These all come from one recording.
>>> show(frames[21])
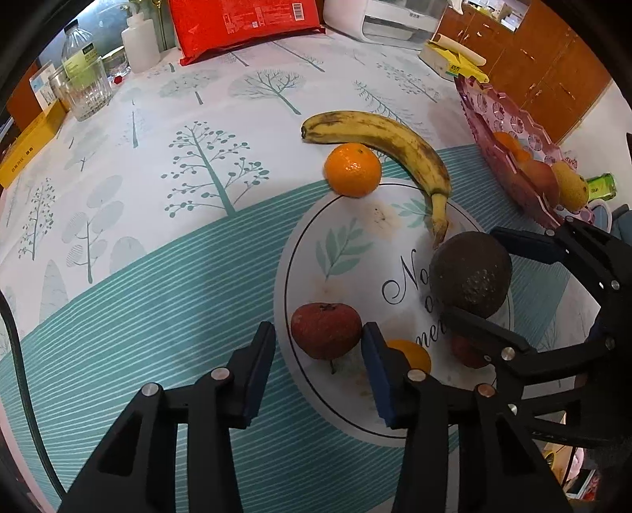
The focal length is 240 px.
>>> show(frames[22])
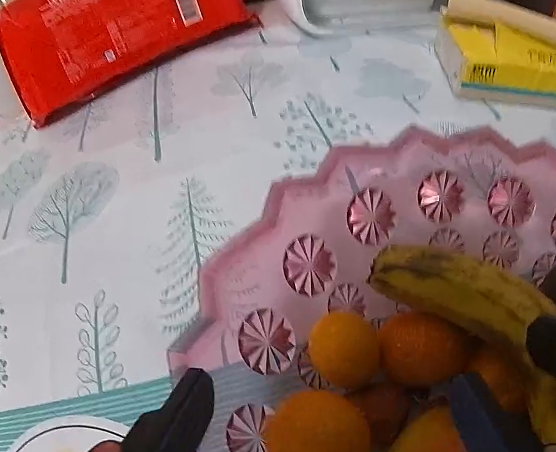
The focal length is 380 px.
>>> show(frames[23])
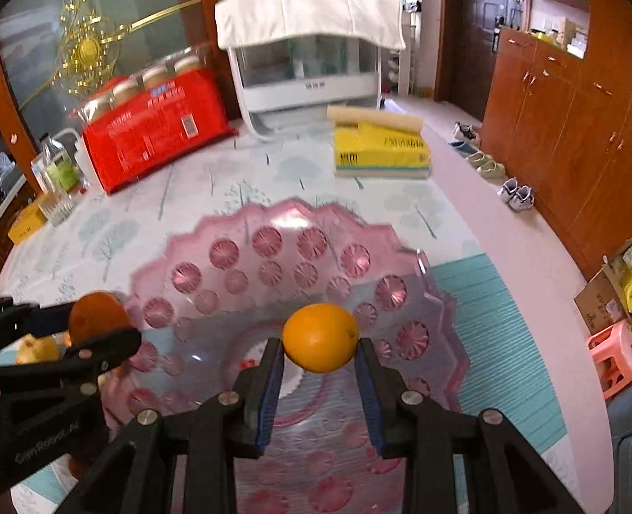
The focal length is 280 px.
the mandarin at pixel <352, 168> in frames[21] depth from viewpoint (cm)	15.0
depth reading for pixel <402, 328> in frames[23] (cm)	19.7
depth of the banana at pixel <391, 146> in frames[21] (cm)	18.2
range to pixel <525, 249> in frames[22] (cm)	18.9
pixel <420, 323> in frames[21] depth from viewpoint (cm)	15.0
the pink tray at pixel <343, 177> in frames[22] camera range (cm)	19.0
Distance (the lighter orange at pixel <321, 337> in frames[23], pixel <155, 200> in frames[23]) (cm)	42.6
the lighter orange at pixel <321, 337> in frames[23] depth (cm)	10.8
